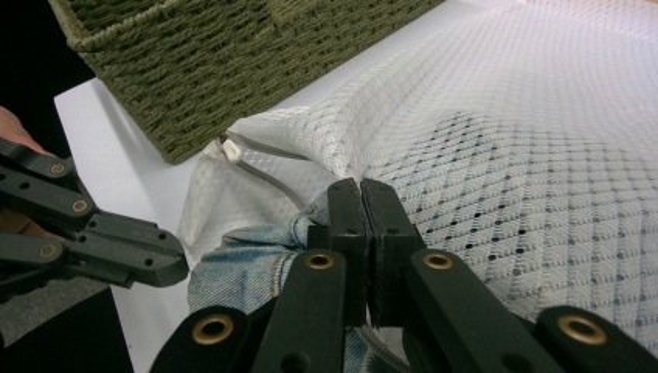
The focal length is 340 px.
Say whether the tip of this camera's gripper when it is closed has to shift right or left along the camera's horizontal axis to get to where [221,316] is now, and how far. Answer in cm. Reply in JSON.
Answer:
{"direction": "left", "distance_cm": 2.7}

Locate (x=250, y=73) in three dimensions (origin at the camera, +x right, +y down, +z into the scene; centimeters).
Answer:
(-7.1, -10.2, 30.5)

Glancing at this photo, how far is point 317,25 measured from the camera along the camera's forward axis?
0.32 m

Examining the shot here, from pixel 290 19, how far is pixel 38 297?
1.18 meters

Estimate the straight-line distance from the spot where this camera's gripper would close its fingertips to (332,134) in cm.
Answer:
4.9

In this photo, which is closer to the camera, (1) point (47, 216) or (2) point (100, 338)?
(1) point (47, 216)

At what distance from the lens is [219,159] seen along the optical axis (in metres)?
0.22

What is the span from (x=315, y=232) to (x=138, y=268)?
80 mm

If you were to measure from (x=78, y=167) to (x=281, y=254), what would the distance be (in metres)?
0.32

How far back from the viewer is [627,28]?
0.981ft

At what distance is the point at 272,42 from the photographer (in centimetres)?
30.2

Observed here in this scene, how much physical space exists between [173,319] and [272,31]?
0.24 m

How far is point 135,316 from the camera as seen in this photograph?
0.22 metres

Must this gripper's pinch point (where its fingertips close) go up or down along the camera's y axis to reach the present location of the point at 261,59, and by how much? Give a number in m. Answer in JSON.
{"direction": "up", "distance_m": 0.121}

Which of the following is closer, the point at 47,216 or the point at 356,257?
the point at 356,257

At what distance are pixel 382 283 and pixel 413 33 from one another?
1.171 ft

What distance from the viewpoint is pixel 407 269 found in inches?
2.82

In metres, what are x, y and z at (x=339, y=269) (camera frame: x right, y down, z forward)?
(0.002, 0.017, 0.069)

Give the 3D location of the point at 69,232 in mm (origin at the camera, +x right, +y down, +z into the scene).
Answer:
(-111, 20, 143)

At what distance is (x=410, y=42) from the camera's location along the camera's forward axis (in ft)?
1.18

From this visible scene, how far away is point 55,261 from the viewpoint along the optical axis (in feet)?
0.40

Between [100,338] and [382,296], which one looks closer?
[382,296]

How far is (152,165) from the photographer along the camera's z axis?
0.32 metres

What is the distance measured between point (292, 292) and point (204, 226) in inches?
7.59

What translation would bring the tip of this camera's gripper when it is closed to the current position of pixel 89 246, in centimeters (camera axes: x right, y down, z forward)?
(-10.0, 1.6, 1.5)

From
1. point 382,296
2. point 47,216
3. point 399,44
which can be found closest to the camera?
point 382,296

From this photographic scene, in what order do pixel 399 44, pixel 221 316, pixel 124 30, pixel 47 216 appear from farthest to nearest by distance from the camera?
pixel 399 44 → pixel 124 30 → pixel 47 216 → pixel 221 316
